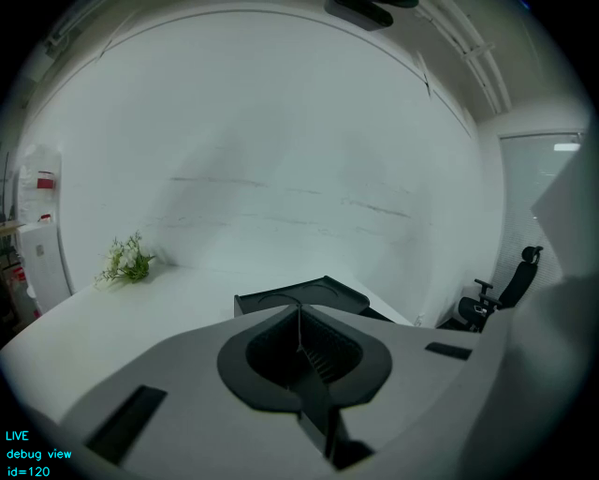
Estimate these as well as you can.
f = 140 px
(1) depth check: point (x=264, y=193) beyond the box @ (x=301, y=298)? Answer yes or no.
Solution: Yes
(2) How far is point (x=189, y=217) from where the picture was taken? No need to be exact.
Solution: 15 in
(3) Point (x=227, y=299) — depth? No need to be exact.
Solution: 13 in
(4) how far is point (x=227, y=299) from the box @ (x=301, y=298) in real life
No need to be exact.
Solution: 8 in
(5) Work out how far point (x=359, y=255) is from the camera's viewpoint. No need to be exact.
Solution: 20 in
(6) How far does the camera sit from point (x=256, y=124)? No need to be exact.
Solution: 14 in
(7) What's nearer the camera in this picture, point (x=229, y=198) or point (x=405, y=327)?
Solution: Point (x=405, y=327)
